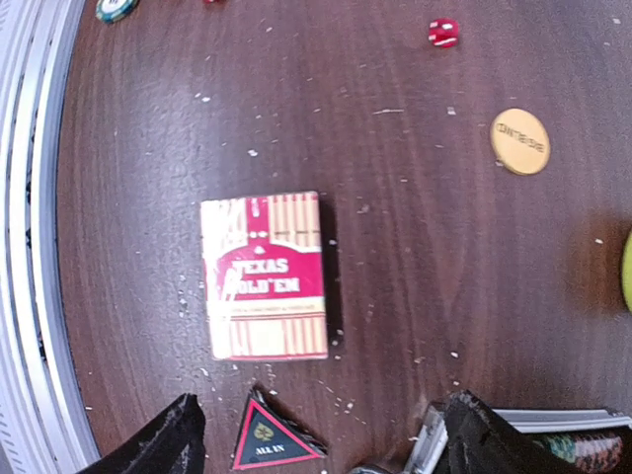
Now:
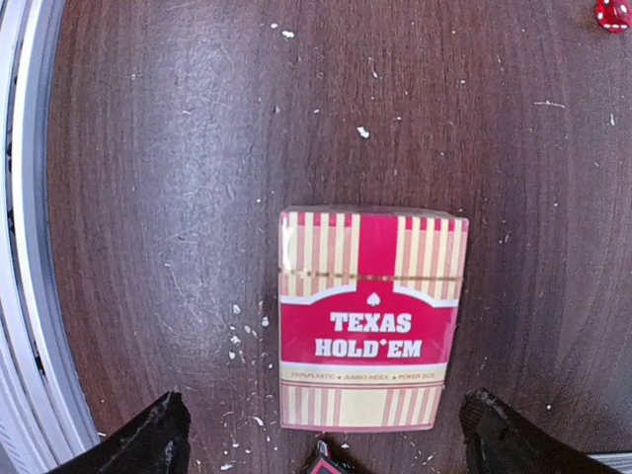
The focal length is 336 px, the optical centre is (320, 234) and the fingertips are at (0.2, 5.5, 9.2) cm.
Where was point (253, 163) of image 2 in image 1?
[188, 181]
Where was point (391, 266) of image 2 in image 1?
[267, 226]
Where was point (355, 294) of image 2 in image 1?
[247, 247]
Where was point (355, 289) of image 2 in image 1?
[246, 244]
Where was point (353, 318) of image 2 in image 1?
[248, 264]
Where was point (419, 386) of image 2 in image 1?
[304, 316]
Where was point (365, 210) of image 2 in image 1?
[251, 197]
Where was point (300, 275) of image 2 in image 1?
[212, 239]
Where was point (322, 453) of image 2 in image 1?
[255, 398]
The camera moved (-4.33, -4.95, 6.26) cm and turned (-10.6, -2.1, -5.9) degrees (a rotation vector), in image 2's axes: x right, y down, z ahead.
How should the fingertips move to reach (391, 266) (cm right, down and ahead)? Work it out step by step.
Match in image 1: (267, 226)
Lens distortion: small
Corrected for the turn = (267, 226) rotated by (10.6, 2.1, 5.9) degrees = (283, 158)
Shift in x = 283 - 391 = -108 px
Pixels from centre = 283 - 320 = -37 px
Depth = (focal length * move right - pixels from centre * move ahead) / shift = (336 * (-4.33) - (-37) * 6.26) / (-108) = (-1454.88 - (-231.62)) / (-108) = -1223.26 / (-108) = 11.3 cm
Right of the camera = (x - centre x) * depth / focal length = (391 - 320) * 11.3 / 336 = 2.4 cm
Down from the camera = (y - centre y) * depth / focal length = (266 - 234) * 11.3 / 336 = 1.1 cm
From the fingertips = (right, down, depth) - fingertips = (2.4, 1.1, 11.3) - (0.2, 5.5, 9.2) = (2.2, -4.4, 2.1) cm
Between the fingers? no
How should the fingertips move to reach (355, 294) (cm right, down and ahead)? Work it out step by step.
Match in image 1: (247, 247)
Lens distortion: small
Corrected for the turn = (247, 247) rotated by (10.6, 2.1, 5.9) degrees = (261, 178)
Shift in y = 178 - 294 = -116 px
Pixels from centre = 178 - 234 = -56 px
Depth = (focal length * move down - pixels from centre * move ahead) / shift = (336 * (-4.95) - (-56) * 6.26) / (-116) = (-1663.2 - (-350.56)) / (-116) = -1312.64 / (-116) = 11.3 cm
Right of the camera = (x - centre x) * depth / focal length = (355 - 320) * 11.3 / 336 = 1.2 cm
Down from the camera = (y - centre y) * depth / focal length = (294 - 234) * 11.3 / 336 = 2.0 cm
From the fingertips = (right, down, depth) - fingertips = (1.2, 2.0, 11.3) - (0.2, 5.5, 9.2) = (1.0, -3.5, 2.1) cm
Between the fingers? no
